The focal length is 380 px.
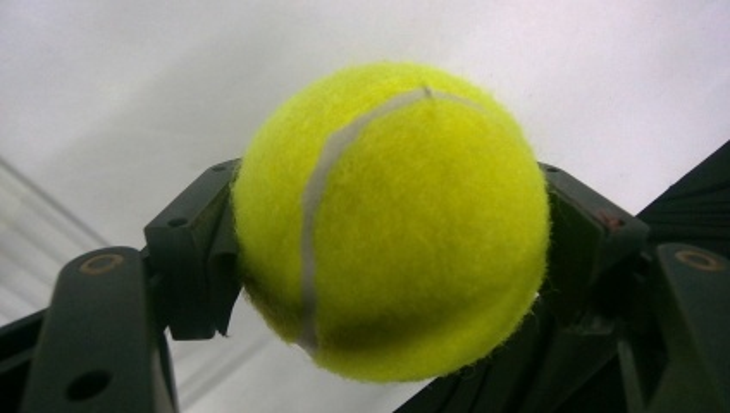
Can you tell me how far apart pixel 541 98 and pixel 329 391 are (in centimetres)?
18.6

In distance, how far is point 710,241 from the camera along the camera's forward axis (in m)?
0.30

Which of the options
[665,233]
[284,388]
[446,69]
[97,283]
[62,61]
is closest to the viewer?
[97,283]

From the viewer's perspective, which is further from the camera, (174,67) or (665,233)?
(665,233)

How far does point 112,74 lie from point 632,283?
17.1 cm

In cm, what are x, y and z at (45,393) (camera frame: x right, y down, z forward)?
(-3.8, 2.2, 4.4)

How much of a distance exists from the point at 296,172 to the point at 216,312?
3.9 centimetres

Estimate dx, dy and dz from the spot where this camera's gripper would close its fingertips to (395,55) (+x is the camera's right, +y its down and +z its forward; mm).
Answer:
(8, -60, 51)

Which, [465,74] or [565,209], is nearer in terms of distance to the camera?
[565,209]

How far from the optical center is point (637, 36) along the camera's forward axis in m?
0.18

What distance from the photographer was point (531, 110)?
182mm

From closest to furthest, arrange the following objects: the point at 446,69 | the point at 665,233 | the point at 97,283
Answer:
1. the point at 97,283
2. the point at 446,69
3. the point at 665,233

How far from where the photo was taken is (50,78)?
0.433 ft

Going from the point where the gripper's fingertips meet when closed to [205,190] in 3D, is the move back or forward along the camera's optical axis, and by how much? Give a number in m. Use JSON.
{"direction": "back", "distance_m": 0.023}

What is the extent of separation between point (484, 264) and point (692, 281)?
3.7cm

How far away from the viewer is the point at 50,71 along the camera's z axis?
5.18 inches

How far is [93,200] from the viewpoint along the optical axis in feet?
0.48

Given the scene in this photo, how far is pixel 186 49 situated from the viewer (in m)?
0.14

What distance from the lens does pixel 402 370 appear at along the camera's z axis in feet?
0.20

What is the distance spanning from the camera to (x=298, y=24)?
14.7 cm

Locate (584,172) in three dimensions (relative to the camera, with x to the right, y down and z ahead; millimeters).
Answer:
(118, -18, 200)

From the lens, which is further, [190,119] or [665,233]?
[665,233]

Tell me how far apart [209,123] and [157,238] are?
0.09 m

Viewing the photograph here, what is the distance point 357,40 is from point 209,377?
171 mm

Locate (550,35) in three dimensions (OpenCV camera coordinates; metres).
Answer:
(0.086, -0.080, 0.173)

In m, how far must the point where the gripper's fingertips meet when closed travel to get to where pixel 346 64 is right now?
0.07

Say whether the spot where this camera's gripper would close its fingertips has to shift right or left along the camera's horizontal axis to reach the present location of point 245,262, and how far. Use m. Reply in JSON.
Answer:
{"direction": "left", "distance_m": 0.026}
